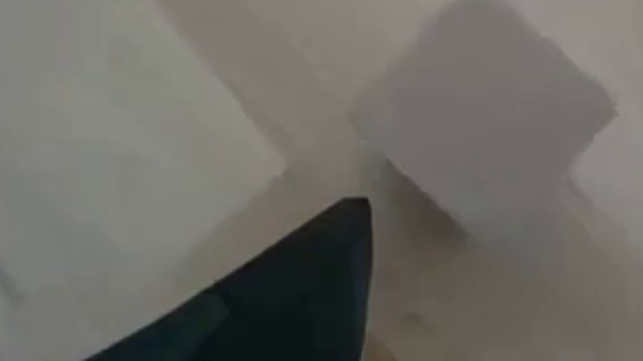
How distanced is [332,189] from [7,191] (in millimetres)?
77

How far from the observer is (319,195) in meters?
0.168

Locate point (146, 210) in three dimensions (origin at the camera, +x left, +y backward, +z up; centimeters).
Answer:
(4.0, -17.5, -0.7)

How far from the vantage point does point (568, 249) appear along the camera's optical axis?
156mm

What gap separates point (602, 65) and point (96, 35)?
12.2cm

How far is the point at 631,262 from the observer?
0.502 feet

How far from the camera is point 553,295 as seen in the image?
15.6 centimetres

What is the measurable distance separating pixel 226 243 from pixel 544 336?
0.076 m

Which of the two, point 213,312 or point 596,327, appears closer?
point 213,312

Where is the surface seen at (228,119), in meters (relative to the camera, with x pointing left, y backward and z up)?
(0.021, -0.172, 0.015)

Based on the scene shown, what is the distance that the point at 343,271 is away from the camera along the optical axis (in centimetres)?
8.5

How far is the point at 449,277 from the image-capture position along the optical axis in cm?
16.1

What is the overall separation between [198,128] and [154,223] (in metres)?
0.024

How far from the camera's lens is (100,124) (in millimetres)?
178

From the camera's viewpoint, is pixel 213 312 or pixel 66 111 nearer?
pixel 213 312

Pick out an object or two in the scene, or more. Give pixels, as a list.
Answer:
- pale tan cube (481, 115)

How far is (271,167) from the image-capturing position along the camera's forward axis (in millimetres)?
170
